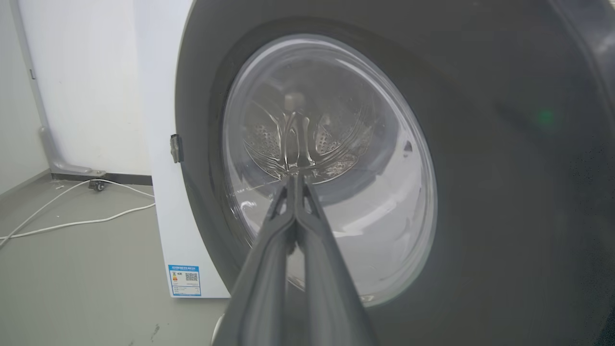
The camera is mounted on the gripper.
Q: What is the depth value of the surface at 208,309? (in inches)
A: 23.1 inches
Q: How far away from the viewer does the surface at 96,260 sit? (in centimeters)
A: 68.0 centimeters
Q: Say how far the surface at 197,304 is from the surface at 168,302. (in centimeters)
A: 7.7 centimeters
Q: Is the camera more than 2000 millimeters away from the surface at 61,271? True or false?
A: false
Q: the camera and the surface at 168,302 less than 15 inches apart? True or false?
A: false
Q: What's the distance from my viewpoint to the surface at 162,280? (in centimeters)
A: 64.8 centimeters
